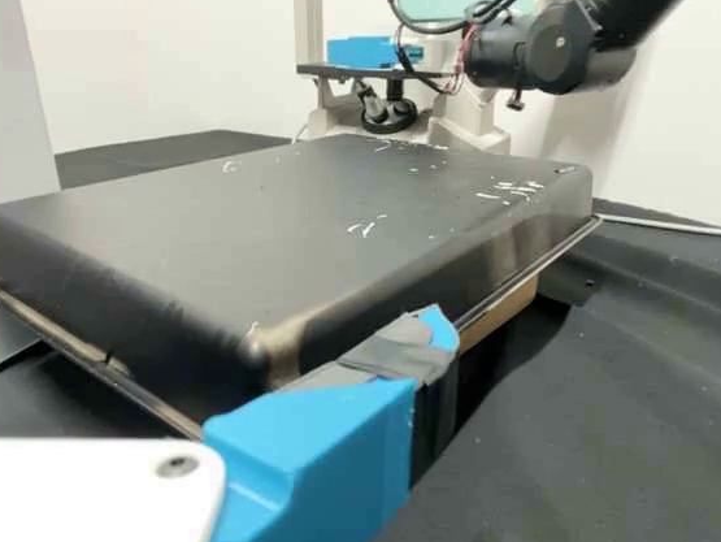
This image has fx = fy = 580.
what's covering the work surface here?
The work surface is covered with black cloth or sheeting.
Figure out whether the spot at pixel (354, 239) or the spot at pixel (329, 178) is nearer the camera. Reply in plain English.
For the spot at pixel (329, 178) versus the spot at pixel (354, 239), closer to the camera is the spot at pixel (354, 239).
Of the spot at pixel (683, 302) and the spot at pixel (619, 408), which one is farther from the camera? Reply in plain English.
Between the spot at pixel (683, 302) and the spot at pixel (619, 408), the one that lies farther from the camera is the spot at pixel (683, 302).
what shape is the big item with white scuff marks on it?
rectangular with rounded corners
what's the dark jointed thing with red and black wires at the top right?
part of a robot arm
what depth is the black tray at pixel (264, 232) at
Use inches. Reply in plain English.
The camera is separated from the black tray at pixel (264, 232) by 12.3 inches.
Distance from the spot at pixel (329, 178) to the spot at pixel (525, 450), in inches? Reply in plain English.
The straight-line distance between the spot at pixel (525, 450) and the spot at pixel (329, 178) is 8.7 inches.
